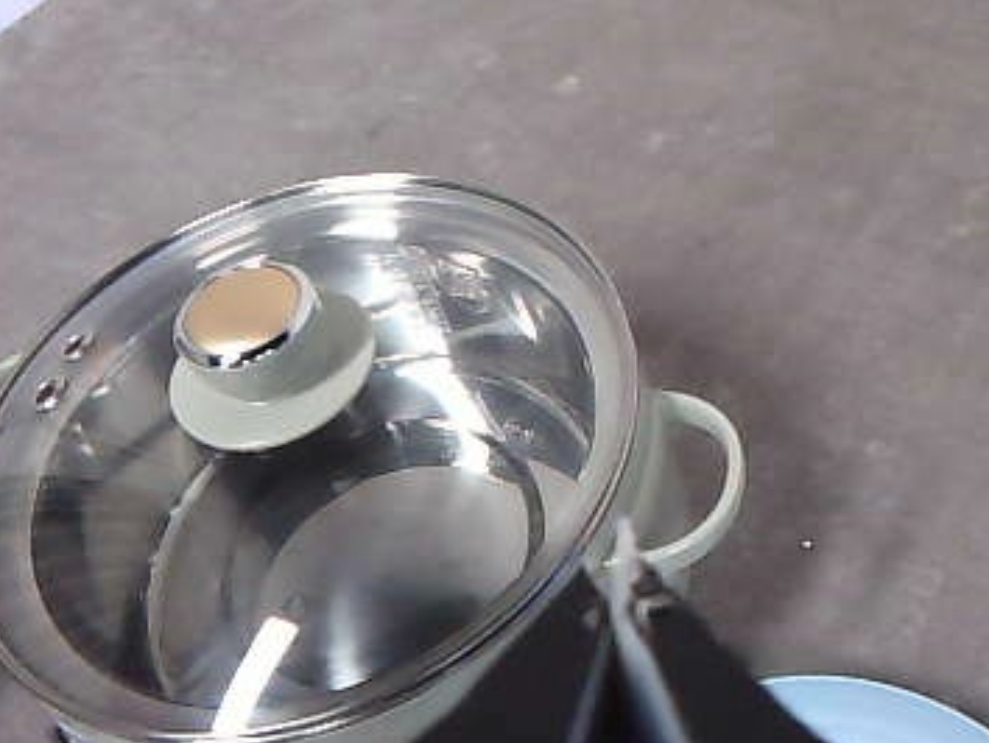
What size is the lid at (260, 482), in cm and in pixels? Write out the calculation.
True span ≈ 23.6 cm
Opposite edges: (0, 656), (593, 261)
Span in the image = √((593 − 0)² + (656 − 261)²) = 713 px
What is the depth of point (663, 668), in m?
0.103
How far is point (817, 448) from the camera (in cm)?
55.6
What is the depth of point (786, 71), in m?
0.724
